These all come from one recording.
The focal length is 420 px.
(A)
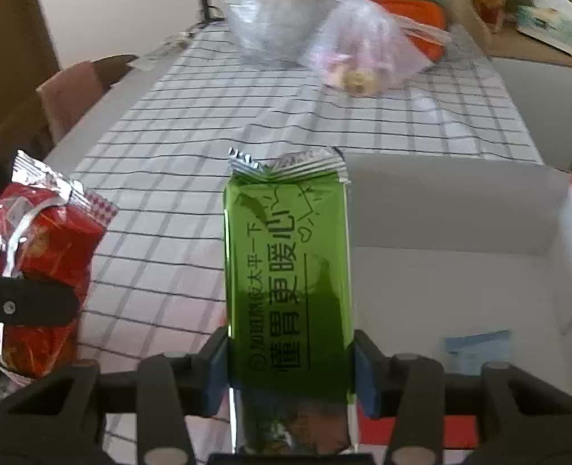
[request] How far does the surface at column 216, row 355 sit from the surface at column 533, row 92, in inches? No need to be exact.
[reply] about 37 inches
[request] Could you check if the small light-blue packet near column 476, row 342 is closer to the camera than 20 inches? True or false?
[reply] true
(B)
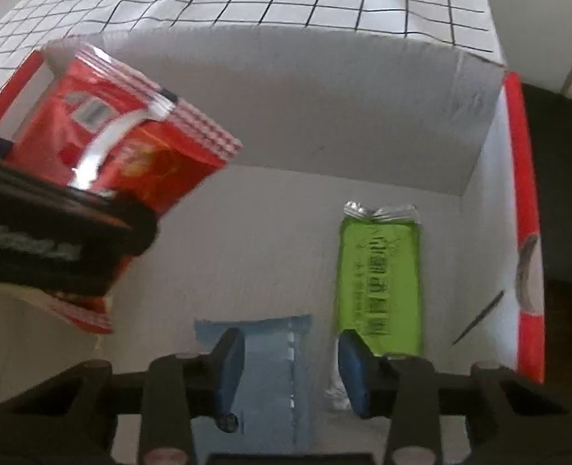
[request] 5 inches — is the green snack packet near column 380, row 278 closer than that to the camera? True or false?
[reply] false
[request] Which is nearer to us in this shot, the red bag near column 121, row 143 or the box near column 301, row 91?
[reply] the red bag
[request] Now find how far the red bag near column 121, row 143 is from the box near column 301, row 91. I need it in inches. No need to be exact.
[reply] about 4 inches
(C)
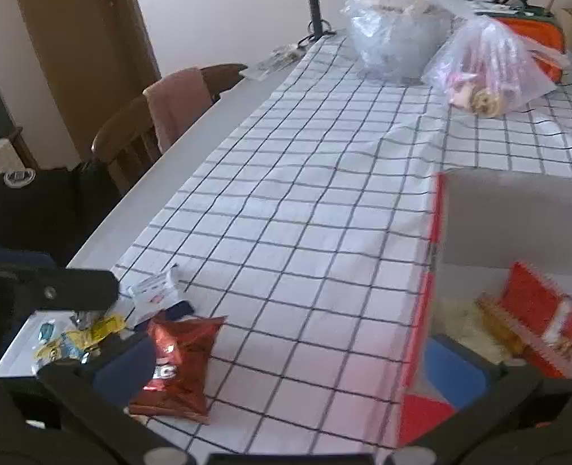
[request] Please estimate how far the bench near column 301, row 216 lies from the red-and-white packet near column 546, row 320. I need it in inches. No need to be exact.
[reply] about 12 inches
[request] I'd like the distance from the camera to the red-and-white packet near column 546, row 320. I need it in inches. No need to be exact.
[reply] about 11 inches
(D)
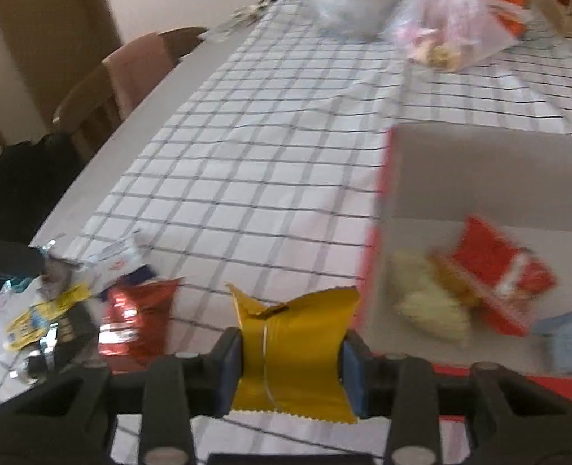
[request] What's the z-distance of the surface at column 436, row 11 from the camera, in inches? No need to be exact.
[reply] about 22 inches
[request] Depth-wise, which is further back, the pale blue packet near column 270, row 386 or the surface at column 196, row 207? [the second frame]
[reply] the surface at column 196, row 207
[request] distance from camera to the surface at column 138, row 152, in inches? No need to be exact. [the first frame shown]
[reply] about 24 inches
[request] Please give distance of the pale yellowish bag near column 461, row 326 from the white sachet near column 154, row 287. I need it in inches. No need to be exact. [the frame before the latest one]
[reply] about 12 inches
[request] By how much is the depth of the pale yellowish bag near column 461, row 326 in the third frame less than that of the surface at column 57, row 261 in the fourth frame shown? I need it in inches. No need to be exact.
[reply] 5 inches
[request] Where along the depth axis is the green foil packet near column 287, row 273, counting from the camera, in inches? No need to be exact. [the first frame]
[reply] about 5 inches
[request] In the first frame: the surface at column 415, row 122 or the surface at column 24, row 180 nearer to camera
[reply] the surface at column 24, row 180
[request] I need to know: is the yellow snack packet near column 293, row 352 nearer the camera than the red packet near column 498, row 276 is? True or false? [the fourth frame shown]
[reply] true
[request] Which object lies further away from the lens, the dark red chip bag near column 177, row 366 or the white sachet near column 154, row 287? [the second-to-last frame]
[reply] the white sachet
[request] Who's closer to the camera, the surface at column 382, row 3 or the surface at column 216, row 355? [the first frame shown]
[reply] the surface at column 216, row 355
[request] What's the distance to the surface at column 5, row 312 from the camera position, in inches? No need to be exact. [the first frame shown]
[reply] about 5 inches
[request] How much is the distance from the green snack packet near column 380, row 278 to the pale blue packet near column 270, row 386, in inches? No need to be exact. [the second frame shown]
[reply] about 3 inches
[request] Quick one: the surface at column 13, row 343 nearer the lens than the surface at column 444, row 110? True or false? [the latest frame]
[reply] true
